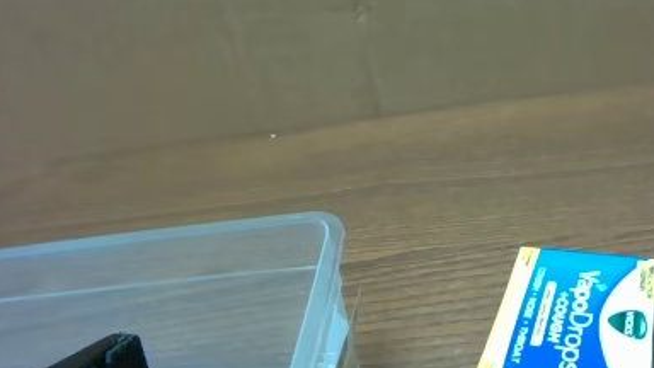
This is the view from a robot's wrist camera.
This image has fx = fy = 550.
The camera is separated from the surface at (431, 329) by 337 mm.
From the camera's viewpoint, the closer of the surface at (639, 145) and the surface at (365, 159) is the surface at (639, 145).
The camera sees the surface at (600, 96) at a depth of 544 mm.
Looking through the camera, the surface at (370, 184) is about 507 mm away.
Looking through the camera, the surface at (557, 201) is about 412 mm away.
Looking through the camera, the surface at (561, 51) is about 554 mm away.
